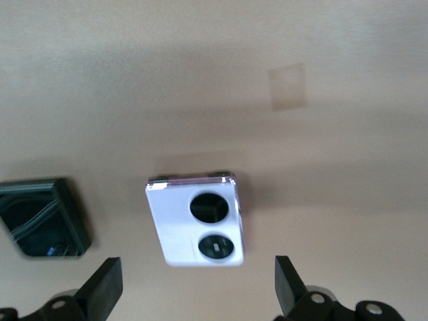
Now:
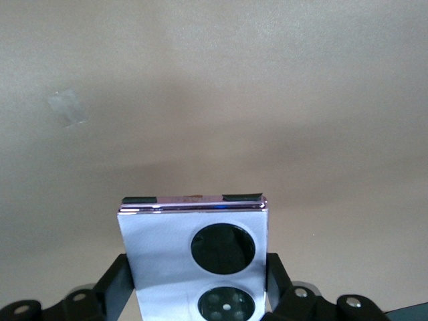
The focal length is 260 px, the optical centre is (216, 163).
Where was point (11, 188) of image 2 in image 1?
[188, 169]
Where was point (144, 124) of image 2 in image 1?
[378, 123]
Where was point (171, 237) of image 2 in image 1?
moved
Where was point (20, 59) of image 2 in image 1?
[261, 17]
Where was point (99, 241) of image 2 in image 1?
[261, 245]
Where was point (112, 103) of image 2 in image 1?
[349, 91]
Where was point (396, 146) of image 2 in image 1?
out of view
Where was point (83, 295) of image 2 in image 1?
on the gripper
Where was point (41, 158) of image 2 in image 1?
[234, 141]
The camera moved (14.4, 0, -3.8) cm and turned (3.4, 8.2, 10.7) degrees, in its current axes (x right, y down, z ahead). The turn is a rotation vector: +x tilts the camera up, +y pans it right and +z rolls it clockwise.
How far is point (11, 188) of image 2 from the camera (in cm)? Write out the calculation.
Same point in image 1: (188, 169)
Lens distortion: small
Corrected for the turn = (188, 169) rotated by (-3.4, -8.2, -10.7) degrees = (153, 194)
Parallax in x = 153 - 11 = 142 px
Pixels from centre = 153 - 216 = -63 px
Depth = (focal length * move right - pixels from centre * move ahead) / parallax = (260 * 14.4 - (-63) * (-3.8)) / 142 = (3744 - 239.4) / 142 = 3504.6 / 142 = 24.7 cm
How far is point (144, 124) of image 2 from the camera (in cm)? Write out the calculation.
Same point in image 1: (378, 123)
Lens distortion: small
Corrected for the turn = (378, 123) rotated by (-3.4, -8.2, -10.7) degrees = (321, 117)
Parallax in x = 321 - 144 = 177 px
Pixels from centre = 321 - 216 = 105 px
Depth = (focal length * move right - pixels from centre * move ahead) / parallax = (260 * 14.4 - 105 * (-3.8)) / 177 = (3744 - (-399)) / 177 = 4143 / 177 = 23.4 cm
